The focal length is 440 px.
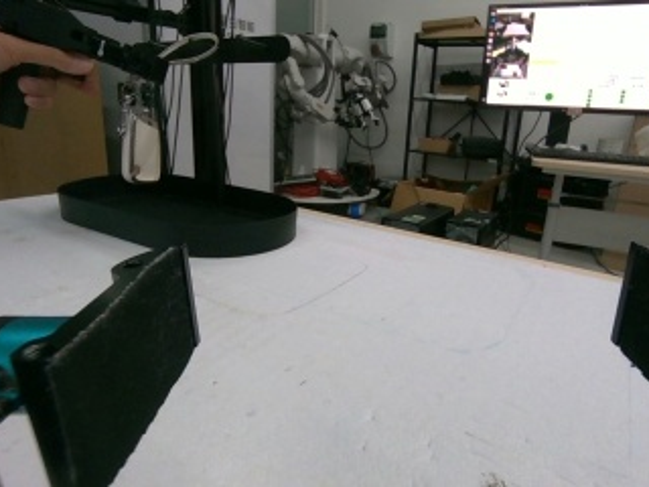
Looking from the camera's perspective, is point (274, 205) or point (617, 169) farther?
point (617, 169)

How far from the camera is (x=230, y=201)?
1.830ft

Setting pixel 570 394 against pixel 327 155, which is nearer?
pixel 570 394

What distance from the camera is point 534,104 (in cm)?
154.6

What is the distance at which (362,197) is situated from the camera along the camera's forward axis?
3.144 m

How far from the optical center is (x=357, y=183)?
3322mm

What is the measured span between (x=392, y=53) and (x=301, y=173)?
1126 millimetres

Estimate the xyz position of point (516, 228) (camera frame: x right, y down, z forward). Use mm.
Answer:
(1198, -95, 2668)

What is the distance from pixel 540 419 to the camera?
20.3 cm

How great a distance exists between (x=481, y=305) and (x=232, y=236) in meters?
0.219

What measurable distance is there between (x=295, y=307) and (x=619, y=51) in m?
1.601

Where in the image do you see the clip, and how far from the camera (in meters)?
(189,47), 0.454 meters

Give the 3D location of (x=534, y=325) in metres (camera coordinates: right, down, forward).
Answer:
(0.144, 0.057, 0.292)

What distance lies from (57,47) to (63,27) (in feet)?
0.057

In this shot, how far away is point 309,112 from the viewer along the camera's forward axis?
3020 mm

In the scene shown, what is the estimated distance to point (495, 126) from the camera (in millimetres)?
3040

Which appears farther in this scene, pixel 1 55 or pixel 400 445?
pixel 1 55

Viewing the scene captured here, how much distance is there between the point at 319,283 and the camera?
14.01 inches
